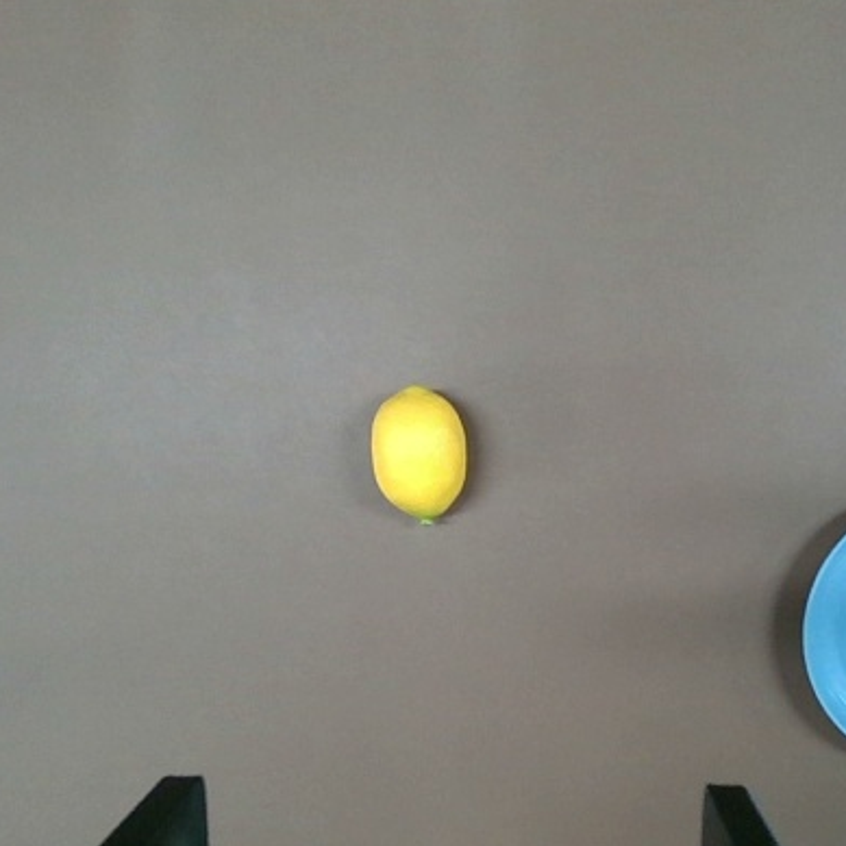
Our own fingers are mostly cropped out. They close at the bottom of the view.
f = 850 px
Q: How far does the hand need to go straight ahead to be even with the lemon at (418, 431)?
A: 38.6 centimetres
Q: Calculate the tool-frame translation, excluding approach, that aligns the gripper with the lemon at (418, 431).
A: left 4.8 centimetres and up 7.7 centimetres
